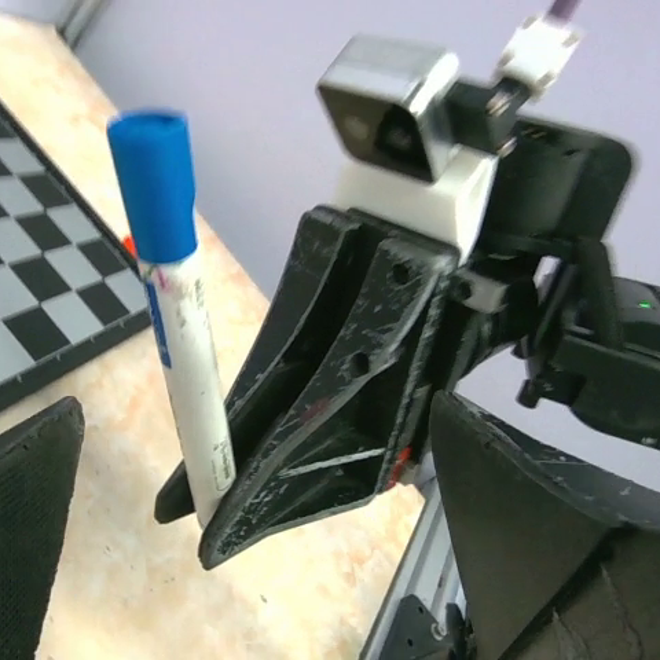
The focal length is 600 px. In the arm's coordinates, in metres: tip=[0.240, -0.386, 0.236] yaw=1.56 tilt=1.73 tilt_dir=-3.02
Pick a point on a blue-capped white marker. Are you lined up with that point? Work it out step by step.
Blue-capped white marker: pixel (146, 134)
Spot straight below the gripper: left of the picture
Gap right in the picture ≈ -0.059 m (as if seen from straight overhead; perspective puts the point's pixel right of the landing spot)
Gap up in the picture ≈ 0.012 m
Picture right, in the arm's axes = (cos(yaw), sin(yaw)) = (cos(1.56), sin(1.56)) = (0.011, 1.000)
Picture up, in the arm's axes = (-sin(yaw), cos(yaw)) = (-1.000, 0.011)
Move = gap right · picture right + gap up · picture up = -0.059 · (0.011, 1.000) + 0.012 · (-1.000, 0.011) = (-0.013, -0.059) m
New position = tip + move = (0.240, -0.386) + (-0.013, -0.059) = (0.227, -0.445) m
Distance to move = √((-0.013)² + (-0.059)²) = 0.060 m
Lined up (within 0.02 m)? 0.060 ≥ 0.02, so no
